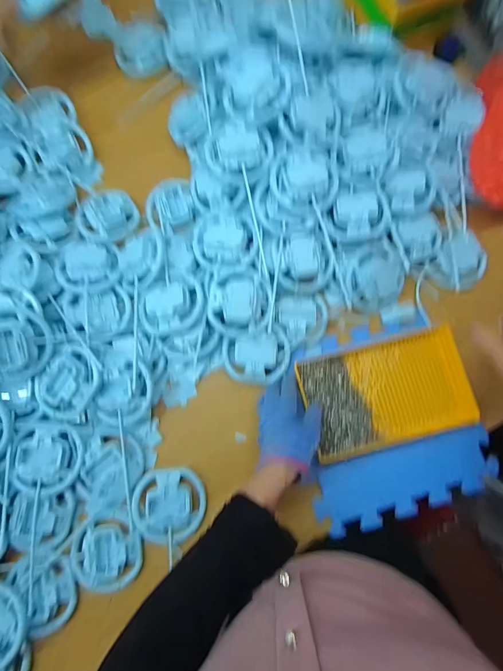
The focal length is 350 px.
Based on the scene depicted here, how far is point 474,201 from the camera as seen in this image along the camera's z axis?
0.586m

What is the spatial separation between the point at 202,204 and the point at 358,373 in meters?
0.374

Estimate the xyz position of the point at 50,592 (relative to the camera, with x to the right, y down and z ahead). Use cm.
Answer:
(-28.2, 36.0, 49.2)

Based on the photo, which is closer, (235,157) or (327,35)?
(235,157)

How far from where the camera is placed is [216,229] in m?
0.537

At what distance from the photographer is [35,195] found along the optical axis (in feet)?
1.857

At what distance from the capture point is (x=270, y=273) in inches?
21.53

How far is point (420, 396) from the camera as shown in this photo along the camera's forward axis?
54.7 centimetres

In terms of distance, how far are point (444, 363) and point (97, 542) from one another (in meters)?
0.576

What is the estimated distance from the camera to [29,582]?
48.3 cm

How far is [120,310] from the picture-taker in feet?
1.805

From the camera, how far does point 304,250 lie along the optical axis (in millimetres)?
542

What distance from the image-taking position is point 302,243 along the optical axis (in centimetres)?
54.4

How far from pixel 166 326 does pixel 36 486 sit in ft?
0.934

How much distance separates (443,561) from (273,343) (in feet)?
2.187

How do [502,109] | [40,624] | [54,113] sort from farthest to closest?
[54,113], [502,109], [40,624]

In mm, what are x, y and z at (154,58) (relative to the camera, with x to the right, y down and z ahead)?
(-179, -514, 652)

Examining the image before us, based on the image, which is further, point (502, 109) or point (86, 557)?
point (502, 109)

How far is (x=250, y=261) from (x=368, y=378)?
0.847ft

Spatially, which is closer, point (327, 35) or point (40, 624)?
point (40, 624)

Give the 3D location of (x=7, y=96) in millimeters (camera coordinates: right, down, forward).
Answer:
(-449, -439, 646)

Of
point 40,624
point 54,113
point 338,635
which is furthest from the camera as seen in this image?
point 54,113

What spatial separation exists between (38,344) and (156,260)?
0.201m
